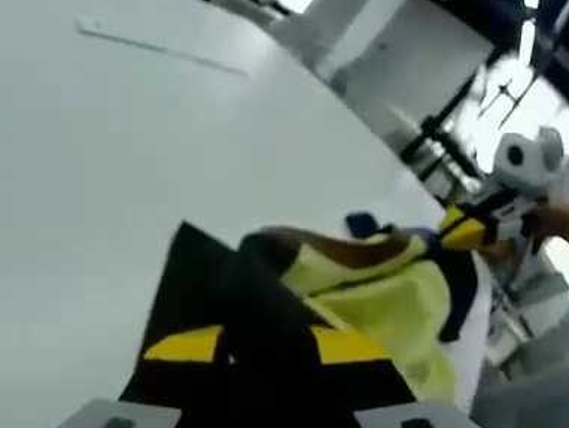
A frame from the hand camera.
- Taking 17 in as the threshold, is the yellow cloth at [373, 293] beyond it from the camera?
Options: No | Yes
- No
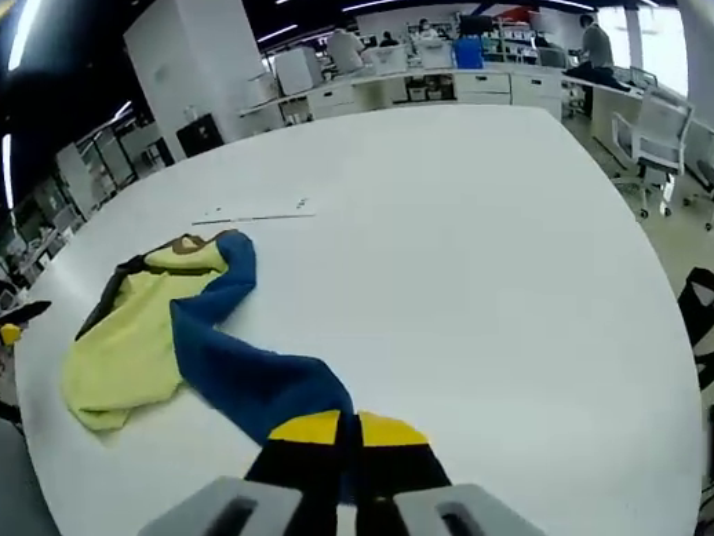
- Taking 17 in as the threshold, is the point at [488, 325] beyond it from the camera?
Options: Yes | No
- No
